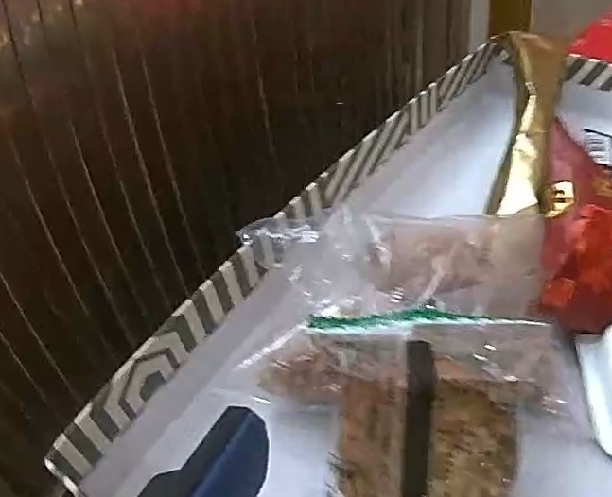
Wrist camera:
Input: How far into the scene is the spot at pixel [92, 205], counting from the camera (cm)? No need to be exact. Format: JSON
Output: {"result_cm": 39}
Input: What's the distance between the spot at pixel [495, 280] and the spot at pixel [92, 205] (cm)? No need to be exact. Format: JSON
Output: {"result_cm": 30}
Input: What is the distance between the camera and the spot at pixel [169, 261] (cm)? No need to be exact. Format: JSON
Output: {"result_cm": 46}
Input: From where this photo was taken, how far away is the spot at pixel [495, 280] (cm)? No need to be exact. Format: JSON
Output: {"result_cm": 18}
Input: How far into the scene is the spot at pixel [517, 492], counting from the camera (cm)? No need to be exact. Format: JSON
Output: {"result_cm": 15}
